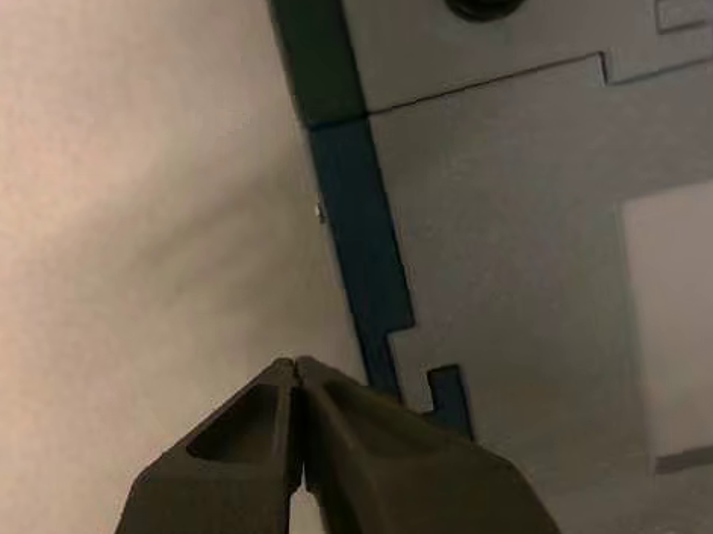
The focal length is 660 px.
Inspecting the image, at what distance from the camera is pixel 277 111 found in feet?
0.580

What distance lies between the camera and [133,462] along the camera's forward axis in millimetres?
197

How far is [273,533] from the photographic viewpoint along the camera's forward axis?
2.82 inches

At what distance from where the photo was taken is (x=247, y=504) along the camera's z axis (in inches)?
3.02

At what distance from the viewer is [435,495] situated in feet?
0.268

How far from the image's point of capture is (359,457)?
0.093m

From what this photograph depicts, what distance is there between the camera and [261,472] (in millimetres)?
85

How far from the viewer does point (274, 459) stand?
0.299 feet

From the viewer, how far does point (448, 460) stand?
0.297 feet
